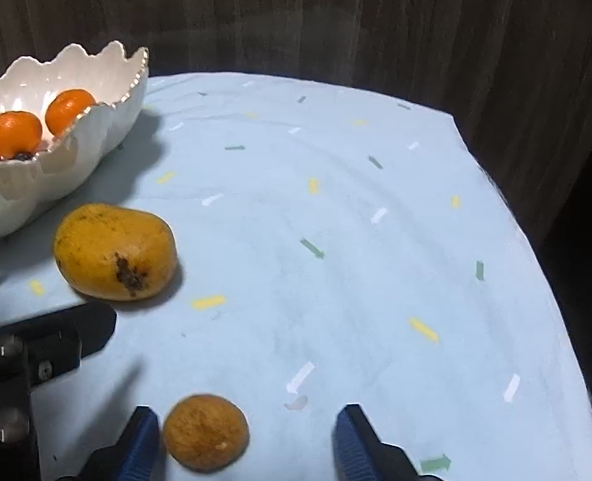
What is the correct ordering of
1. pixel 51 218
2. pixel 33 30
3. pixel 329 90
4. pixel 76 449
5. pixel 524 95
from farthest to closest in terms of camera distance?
pixel 524 95 → pixel 33 30 → pixel 329 90 → pixel 51 218 → pixel 76 449

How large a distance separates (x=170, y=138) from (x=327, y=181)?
0.128 metres

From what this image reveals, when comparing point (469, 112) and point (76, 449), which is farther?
point (469, 112)

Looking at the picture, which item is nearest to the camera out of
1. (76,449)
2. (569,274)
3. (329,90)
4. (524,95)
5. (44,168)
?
(76,449)

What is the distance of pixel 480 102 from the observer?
521 millimetres

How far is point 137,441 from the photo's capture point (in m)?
0.084

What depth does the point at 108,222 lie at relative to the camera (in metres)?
0.150

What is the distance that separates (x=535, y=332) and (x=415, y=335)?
0.229 feet

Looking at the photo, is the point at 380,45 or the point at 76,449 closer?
the point at 76,449

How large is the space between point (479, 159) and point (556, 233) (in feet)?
0.717

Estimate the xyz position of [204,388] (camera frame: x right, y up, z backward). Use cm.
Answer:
(-3.4, -5.6, -13.1)

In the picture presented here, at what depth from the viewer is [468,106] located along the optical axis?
1.734 feet

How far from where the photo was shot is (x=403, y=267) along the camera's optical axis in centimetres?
18.6

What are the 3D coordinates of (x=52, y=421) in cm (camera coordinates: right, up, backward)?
(-9.4, -6.7, -11.1)

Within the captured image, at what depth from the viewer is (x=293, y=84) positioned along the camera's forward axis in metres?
0.374

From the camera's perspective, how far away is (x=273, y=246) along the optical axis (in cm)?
19.0

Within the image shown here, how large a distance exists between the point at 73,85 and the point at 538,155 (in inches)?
27.41

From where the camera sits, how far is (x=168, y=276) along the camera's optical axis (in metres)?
0.153

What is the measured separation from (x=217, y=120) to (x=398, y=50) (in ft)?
1.086

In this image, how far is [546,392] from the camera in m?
0.134

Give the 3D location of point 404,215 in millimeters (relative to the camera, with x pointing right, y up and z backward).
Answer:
(65, 16, -218)

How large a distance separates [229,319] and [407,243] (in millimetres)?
105

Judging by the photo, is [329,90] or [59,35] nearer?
[329,90]
